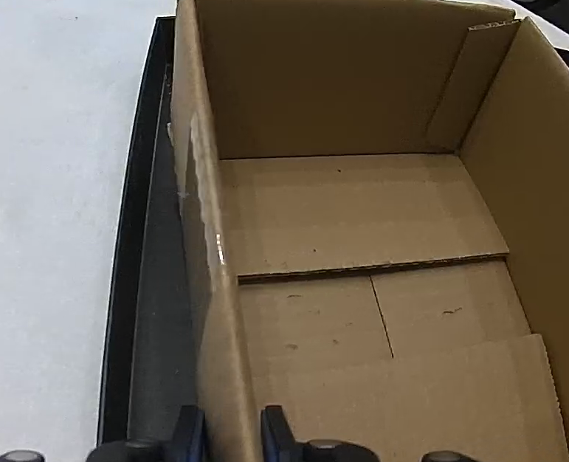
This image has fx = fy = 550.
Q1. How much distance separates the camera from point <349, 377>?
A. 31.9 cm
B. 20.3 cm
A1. B

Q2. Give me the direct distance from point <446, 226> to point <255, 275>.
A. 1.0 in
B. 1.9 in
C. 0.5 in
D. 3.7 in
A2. D

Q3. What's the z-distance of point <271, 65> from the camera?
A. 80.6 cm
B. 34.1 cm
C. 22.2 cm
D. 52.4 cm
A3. C

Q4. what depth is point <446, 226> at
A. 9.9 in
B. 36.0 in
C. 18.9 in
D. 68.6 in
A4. A

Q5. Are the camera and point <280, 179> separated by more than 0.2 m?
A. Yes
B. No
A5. A

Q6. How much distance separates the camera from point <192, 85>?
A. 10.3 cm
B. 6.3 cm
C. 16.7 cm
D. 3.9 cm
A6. C

